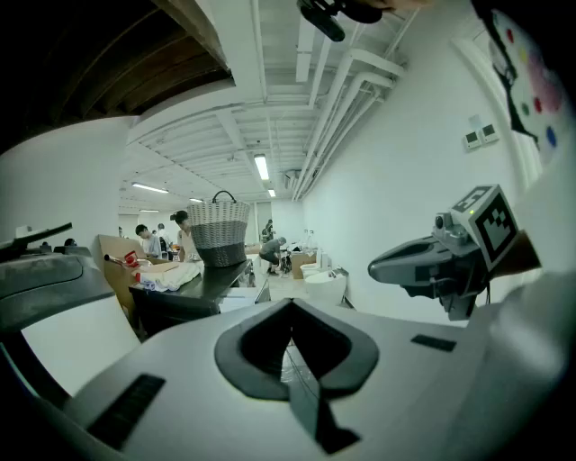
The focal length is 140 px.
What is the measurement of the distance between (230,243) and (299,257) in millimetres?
2476

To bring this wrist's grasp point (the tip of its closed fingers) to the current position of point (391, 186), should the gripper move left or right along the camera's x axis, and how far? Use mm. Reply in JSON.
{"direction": "right", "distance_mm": 946}

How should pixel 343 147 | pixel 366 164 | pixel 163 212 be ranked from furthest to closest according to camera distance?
pixel 163 212, pixel 343 147, pixel 366 164

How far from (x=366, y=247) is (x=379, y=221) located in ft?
1.280

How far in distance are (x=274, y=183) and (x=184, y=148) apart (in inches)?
108.74

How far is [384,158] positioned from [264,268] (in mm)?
3483

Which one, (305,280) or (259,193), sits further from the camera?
(259,193)

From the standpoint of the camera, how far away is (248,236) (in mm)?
4765

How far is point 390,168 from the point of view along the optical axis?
40.05 inches

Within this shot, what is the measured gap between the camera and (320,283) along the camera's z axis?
1928 millimetres

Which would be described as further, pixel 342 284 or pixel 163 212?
pixel 163 212

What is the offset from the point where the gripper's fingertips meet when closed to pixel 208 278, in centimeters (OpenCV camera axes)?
(-40.7, 18.7, 49.7)

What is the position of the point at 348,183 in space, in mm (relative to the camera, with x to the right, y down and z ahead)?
(902, -709, 1851)

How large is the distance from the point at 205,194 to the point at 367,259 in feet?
16.739

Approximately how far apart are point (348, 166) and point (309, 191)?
8.236 ft

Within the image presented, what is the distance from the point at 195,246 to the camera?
2.548ft

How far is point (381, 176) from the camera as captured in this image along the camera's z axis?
1162 millimetres

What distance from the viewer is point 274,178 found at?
3.865m

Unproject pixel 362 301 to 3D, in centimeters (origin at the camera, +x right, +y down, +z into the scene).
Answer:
(98.7, 93.1, 155.2)

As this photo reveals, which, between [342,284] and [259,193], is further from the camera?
[259,193]

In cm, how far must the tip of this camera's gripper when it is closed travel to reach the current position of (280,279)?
327.3

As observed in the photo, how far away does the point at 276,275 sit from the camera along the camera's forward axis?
3.431 m

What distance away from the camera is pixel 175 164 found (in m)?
2.297

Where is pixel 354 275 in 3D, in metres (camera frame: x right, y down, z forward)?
(0.962, 0.639, 1.804)

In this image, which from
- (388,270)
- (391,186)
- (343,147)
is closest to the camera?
(388,270)

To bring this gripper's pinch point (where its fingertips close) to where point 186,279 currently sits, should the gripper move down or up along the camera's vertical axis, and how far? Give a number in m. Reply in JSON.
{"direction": "down", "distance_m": 0.183}

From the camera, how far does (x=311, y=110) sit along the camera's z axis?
142.7cm
